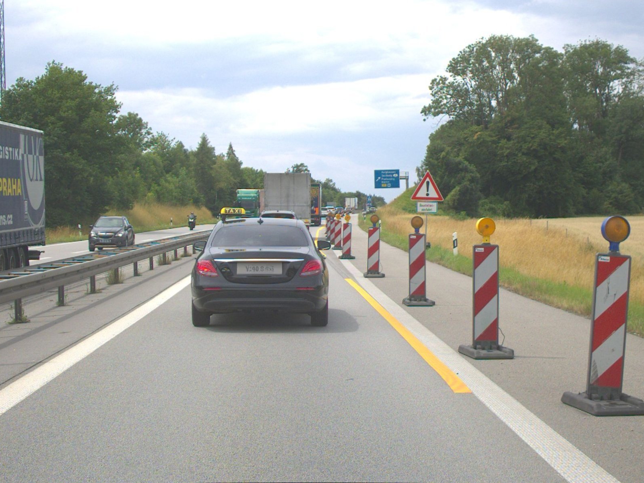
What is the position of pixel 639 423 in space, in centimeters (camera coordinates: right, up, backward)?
(238, -136, -1038)

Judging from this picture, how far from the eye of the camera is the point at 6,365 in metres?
14.2

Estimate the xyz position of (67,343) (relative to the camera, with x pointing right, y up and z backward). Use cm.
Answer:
(-304, -121, -1640)

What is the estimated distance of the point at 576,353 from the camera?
597 inches

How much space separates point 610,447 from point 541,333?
8528 mm

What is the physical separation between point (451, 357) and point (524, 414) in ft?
13.7

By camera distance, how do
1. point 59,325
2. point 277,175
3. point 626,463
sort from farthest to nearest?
point 277,175
point 59,325
point 626,463

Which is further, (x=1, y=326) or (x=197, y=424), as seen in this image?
(x=1, y=326)

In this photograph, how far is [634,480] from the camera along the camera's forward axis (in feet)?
26.3

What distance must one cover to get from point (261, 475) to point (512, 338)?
9401mm

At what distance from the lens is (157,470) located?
8.15 m

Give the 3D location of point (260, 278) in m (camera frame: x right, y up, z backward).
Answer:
(-0.75, -0.45, -16.89)

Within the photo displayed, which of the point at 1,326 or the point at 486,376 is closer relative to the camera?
the point at 486,376

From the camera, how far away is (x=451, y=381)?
12608 millimetres

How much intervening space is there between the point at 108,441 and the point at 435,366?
5458mm

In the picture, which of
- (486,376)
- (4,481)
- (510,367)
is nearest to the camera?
(4,481)

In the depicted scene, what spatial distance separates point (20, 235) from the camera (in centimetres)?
3449

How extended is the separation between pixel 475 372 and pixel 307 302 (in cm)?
383

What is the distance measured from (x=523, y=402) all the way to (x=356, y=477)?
11.4ft

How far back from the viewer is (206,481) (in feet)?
25.4

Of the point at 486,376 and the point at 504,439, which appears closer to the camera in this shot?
the point at 504,439

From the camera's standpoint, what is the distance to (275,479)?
25.8 feet

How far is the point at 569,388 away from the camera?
40.2 ft
